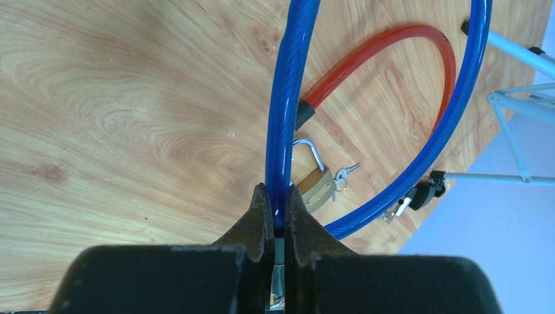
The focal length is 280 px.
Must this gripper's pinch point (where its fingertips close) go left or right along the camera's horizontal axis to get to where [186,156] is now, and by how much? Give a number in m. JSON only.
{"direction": "left", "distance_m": 0.075}

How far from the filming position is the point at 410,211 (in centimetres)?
62.6

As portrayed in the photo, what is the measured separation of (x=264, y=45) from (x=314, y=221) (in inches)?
6.34

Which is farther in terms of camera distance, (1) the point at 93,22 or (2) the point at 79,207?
(2) the point at 79,207

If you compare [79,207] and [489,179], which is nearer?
[79,207]

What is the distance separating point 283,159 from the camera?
126mm

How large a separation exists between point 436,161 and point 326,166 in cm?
33.2

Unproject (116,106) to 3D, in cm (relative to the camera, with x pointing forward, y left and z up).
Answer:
(17.6, 10.4, 3.3)

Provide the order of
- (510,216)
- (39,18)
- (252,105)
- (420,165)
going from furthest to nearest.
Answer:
(510,216) → (252,105) → (420,165) → (39,18)

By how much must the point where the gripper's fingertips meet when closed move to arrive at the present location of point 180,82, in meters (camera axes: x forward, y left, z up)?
(0.042, 0.068, 0.070)

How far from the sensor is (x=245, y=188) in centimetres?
28.2

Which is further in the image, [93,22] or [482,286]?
[93,22]

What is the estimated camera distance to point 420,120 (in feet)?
1.41

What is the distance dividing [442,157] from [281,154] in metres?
0.55

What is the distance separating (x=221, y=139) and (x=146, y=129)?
0.06 metres

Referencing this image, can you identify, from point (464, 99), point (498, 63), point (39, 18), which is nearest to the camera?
point (39, 18)

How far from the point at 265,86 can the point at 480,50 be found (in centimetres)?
15.0

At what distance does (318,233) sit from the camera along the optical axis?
0.09 metres

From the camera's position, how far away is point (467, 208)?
2.429 feet

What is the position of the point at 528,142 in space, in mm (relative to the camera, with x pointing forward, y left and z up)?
(725, -637, 45)

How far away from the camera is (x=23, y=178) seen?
0.17 m

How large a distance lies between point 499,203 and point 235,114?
0.77 m

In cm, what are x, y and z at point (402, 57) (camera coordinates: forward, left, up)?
(32.1, -13.6, 11.7)

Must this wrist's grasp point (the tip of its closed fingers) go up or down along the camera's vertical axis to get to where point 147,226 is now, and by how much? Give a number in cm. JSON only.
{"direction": "down", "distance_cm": 3.9}

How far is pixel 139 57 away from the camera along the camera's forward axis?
170 mm

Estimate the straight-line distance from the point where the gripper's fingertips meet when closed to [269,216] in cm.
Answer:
4.7

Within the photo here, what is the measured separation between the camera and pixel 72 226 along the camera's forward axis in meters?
0.20
